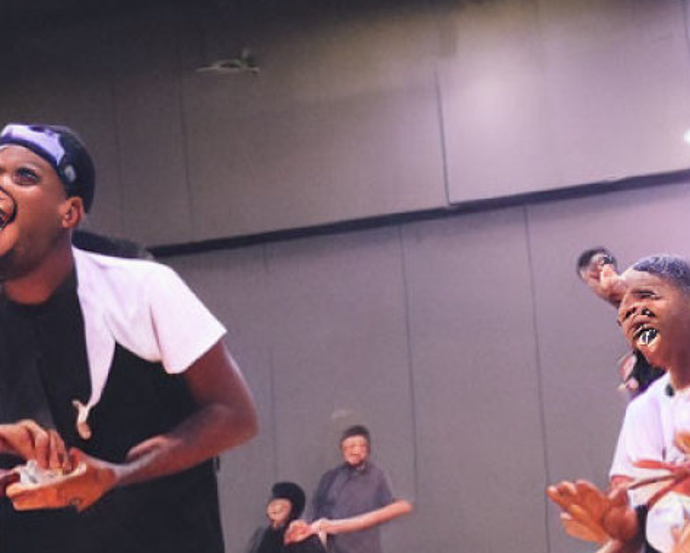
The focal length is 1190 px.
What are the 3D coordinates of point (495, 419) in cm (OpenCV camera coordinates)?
(98, 93, 765)

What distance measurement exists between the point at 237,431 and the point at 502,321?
5.44 m

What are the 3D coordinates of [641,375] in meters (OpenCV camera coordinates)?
(0.90, 0.30, 3.55)

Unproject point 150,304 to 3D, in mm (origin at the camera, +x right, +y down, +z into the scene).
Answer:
(-385, 59, 2447)

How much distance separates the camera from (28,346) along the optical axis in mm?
2453

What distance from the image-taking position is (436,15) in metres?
8.08

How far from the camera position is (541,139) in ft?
24.9

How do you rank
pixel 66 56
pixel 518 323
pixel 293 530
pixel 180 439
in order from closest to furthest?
pixel 180 439 < pixel 293 530 < pixel 518 323 < pixel 66 56

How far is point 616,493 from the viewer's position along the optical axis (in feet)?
6.93

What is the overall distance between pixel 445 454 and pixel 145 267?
5.51 meters

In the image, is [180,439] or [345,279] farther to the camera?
[345,279]

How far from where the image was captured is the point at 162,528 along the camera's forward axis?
2.42 metres

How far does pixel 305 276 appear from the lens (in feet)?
27.8

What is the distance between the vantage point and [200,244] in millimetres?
8794

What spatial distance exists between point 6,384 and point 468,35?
19.6 ft

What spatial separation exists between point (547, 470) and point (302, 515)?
159 centimetres

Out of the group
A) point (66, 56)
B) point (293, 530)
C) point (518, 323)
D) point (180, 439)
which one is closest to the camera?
point (180, 439)

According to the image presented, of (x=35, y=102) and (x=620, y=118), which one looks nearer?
(x=620, y=118)

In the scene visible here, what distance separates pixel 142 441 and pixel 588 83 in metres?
5.61

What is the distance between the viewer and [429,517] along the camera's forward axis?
780 cm

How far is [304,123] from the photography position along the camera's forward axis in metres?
8.46

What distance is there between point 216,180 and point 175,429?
6.46 meters

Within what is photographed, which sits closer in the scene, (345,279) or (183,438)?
(183,438)
